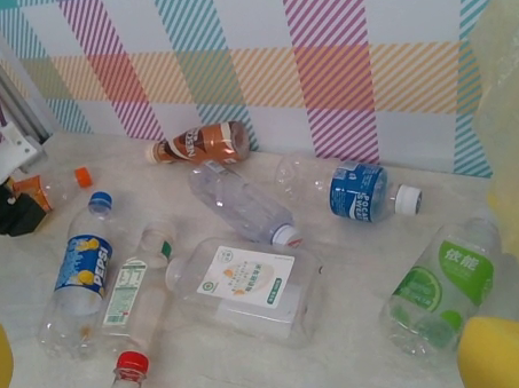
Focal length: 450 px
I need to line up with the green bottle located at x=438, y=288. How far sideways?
17.4 cm to the right
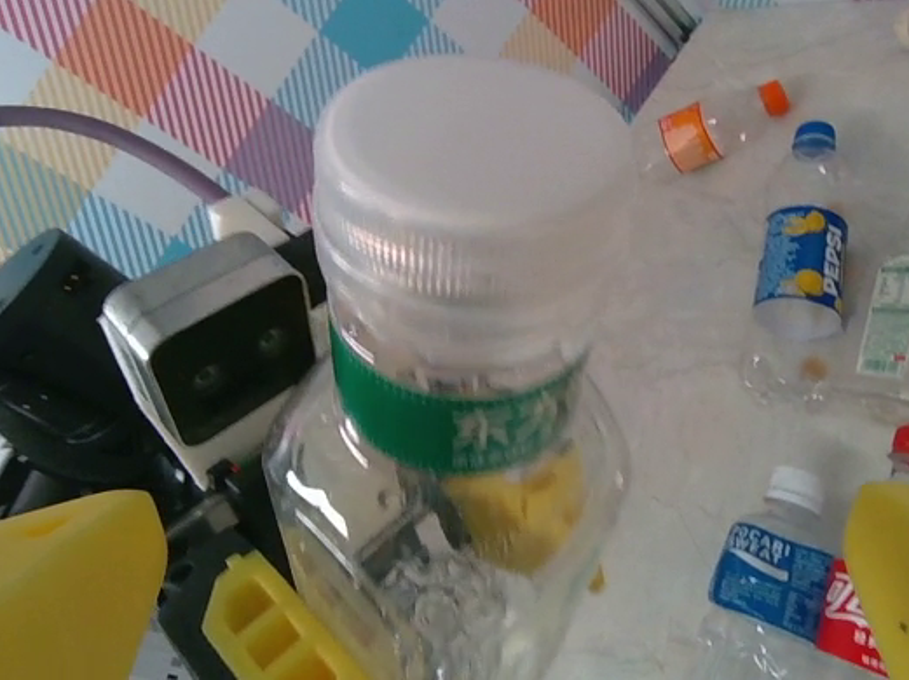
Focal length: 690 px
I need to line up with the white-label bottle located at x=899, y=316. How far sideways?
23.0 cm to the right
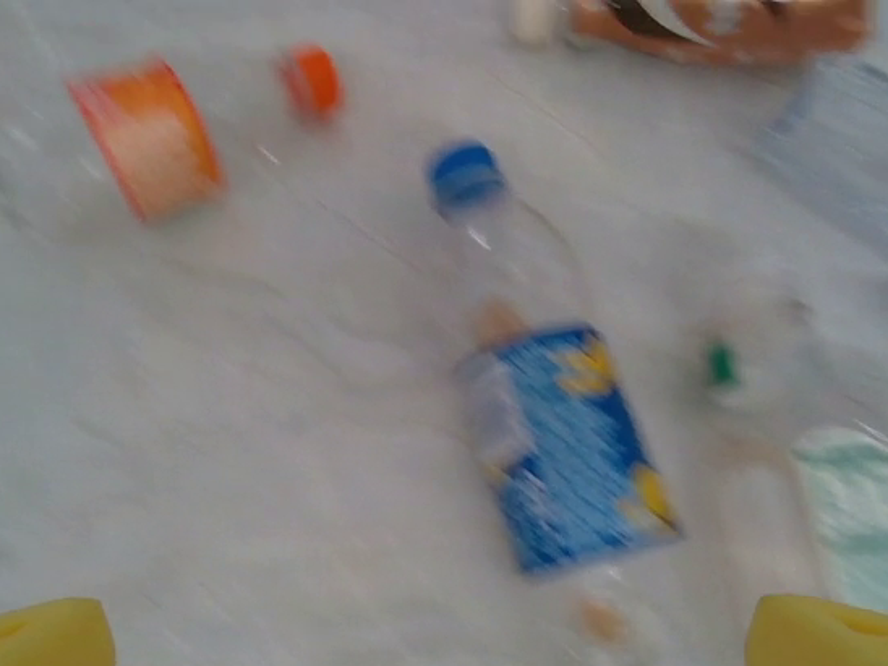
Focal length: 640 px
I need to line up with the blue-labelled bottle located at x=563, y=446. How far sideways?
4.4 cm to the right
